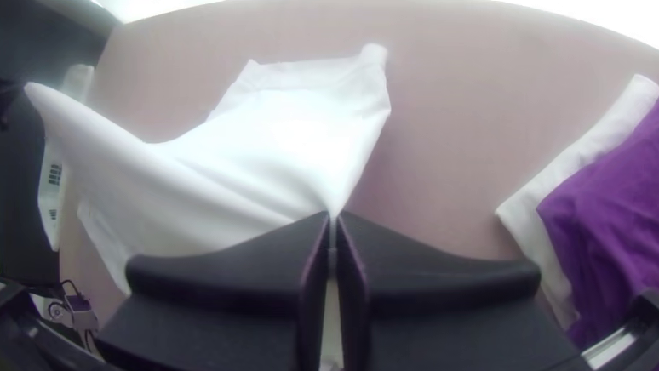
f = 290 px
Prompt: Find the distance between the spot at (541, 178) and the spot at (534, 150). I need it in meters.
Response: approx 0.030 meters

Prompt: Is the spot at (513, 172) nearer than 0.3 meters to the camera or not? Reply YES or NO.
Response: YES.

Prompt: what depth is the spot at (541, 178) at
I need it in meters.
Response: I'd say 0.183 meters.

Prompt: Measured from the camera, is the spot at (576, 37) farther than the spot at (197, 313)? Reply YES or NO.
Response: YES.

